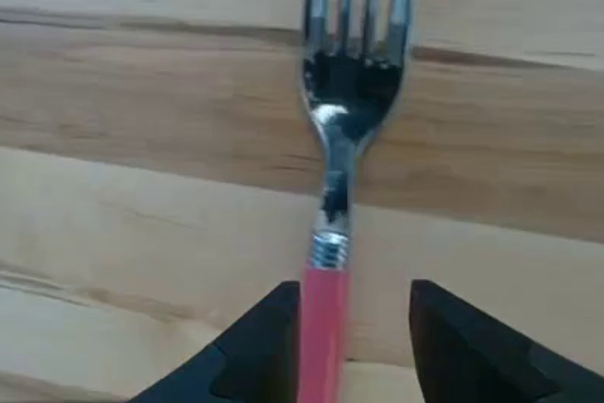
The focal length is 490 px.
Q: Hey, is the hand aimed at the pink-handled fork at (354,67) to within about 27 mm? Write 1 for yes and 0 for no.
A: 0
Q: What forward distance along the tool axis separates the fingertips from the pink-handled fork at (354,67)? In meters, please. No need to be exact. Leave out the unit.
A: 0.03
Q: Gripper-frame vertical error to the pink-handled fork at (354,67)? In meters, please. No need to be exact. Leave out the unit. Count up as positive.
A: 0.05
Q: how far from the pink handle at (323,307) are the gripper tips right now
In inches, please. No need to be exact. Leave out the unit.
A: 1
